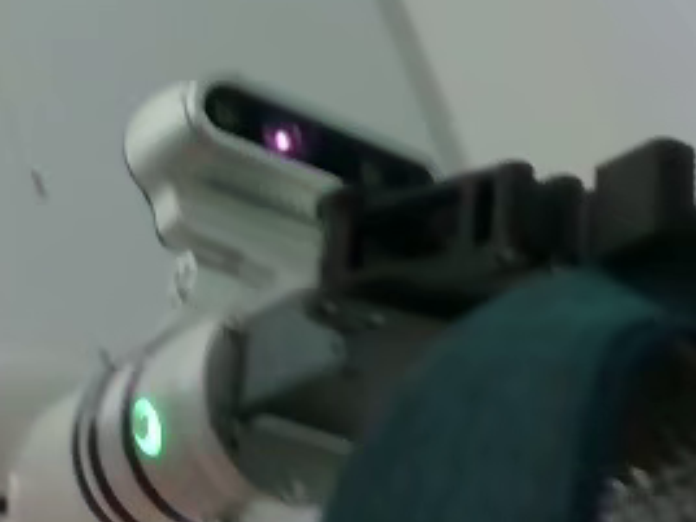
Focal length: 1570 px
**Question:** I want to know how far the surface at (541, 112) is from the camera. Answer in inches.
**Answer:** 45.9 inches

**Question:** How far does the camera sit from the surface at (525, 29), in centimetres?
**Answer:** 114.1 centimetres

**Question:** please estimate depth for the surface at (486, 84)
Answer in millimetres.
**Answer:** 1243 millimetres

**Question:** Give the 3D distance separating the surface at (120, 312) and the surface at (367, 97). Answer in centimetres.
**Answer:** 28.2 centimetres

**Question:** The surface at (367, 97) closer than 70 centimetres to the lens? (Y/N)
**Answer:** N

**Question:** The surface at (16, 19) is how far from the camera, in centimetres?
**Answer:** 131.5 centimetres

